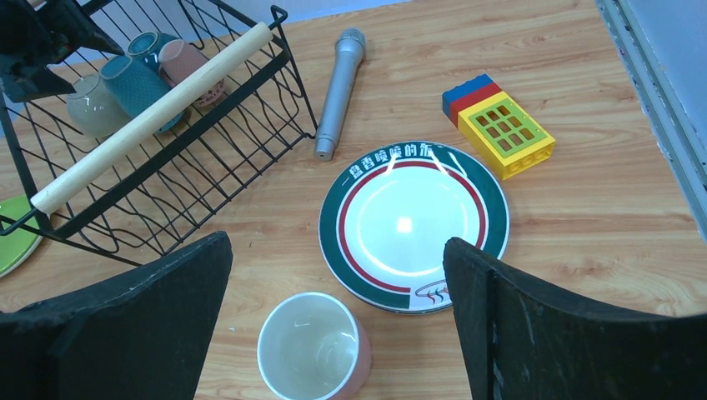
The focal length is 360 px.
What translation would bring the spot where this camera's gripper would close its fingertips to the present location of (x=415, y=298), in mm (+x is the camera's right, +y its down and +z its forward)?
(69, 79, 194)

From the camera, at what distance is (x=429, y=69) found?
1.763 feet

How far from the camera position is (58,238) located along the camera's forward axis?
1.098 feet

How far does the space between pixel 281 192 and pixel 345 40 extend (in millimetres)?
259

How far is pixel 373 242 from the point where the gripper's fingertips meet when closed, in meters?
0.254

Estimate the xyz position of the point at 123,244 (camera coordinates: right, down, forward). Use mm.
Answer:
(-322, 66, 505)

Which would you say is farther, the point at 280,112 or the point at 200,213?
the point at 280,112

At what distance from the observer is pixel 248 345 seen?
390 mm

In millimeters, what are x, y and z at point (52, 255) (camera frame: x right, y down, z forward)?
(-441, 85, 526)

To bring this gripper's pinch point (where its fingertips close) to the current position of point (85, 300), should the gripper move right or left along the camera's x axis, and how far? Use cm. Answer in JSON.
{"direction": "left", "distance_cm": 5.2}

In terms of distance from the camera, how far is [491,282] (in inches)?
3.78

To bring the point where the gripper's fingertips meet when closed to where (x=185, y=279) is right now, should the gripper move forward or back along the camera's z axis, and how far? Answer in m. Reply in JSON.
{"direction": "back", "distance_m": 0.040}

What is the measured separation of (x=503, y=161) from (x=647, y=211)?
14.9cm

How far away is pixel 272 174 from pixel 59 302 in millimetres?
435

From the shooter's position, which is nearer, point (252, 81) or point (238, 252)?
point (252, 81)

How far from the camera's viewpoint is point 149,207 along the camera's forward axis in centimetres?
52.7

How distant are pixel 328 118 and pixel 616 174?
350 mm

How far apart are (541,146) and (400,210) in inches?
6.68

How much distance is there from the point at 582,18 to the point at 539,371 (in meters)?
0.616

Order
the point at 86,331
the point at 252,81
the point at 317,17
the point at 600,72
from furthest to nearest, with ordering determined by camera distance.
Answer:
the point at 317,17 > the point at 600,72 > the point at 252,81 > the point at 86,331

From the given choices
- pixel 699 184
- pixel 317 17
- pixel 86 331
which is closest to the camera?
pixel 86 331

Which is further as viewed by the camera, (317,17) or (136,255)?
(317,17)

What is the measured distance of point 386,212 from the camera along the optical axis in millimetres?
414

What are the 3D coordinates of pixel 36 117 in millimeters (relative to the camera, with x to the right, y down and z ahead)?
(-650, -166, 734)

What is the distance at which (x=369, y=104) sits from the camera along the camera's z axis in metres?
0.529

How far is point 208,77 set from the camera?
320 mm

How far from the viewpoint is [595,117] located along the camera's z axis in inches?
16.96
